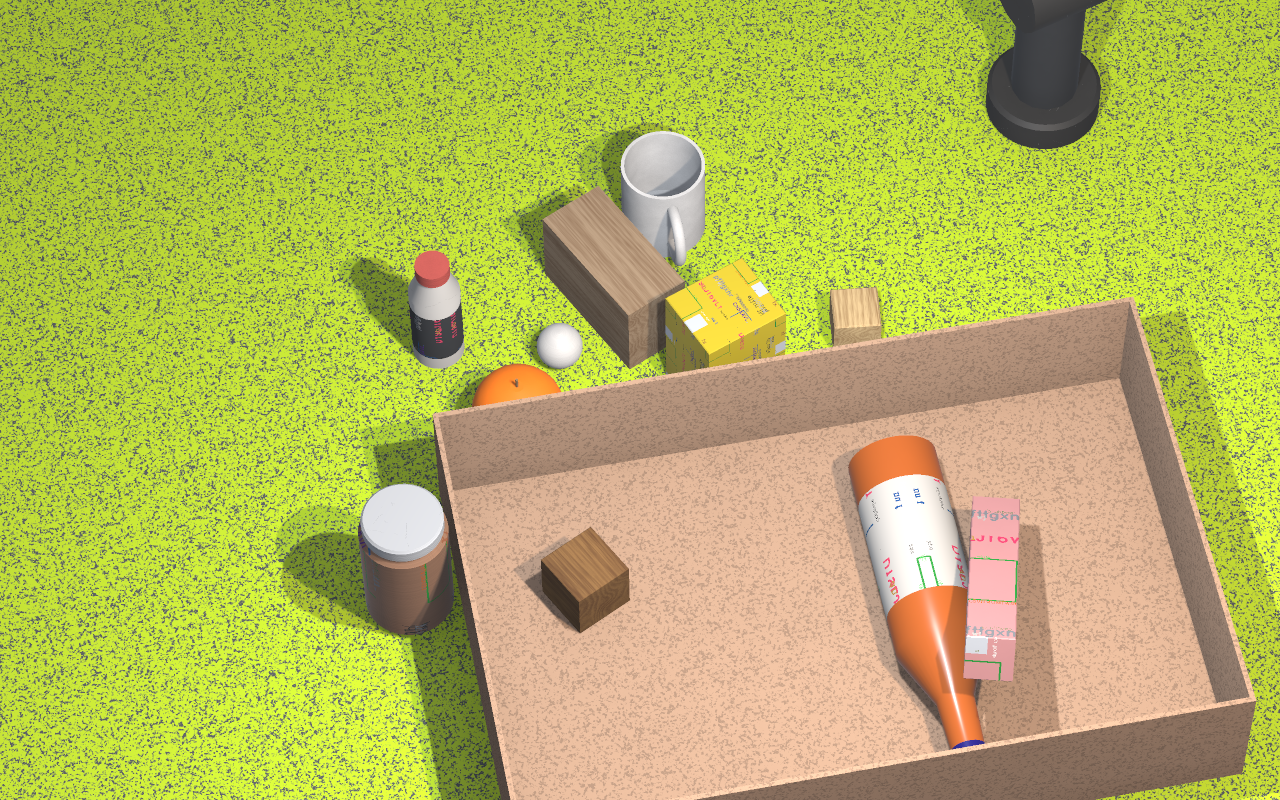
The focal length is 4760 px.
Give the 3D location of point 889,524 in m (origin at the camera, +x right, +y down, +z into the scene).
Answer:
(0.207, 0.103, 3.950)

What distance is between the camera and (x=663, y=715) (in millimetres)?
3932

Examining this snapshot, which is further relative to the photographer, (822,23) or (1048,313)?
(822,23)

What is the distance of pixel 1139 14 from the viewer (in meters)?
4.333

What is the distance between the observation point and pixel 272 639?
398.0cm

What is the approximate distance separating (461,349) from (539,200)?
17.8cm

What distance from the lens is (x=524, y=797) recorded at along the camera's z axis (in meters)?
3.892

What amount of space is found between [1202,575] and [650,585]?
46.3 centimetres

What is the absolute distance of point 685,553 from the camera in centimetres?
401.8

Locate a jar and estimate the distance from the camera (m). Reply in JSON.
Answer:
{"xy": [406, 559], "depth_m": 3.879}

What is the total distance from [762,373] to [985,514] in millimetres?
225

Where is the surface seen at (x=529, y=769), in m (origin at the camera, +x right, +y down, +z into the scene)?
(-0.091, 0.303, 3.906)

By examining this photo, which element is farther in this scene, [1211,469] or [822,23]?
[822,23]

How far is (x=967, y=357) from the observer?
13.245ft

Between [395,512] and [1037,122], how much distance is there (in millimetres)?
728

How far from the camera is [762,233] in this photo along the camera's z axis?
420.3 cm

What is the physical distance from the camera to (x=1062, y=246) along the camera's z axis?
4.192 metres
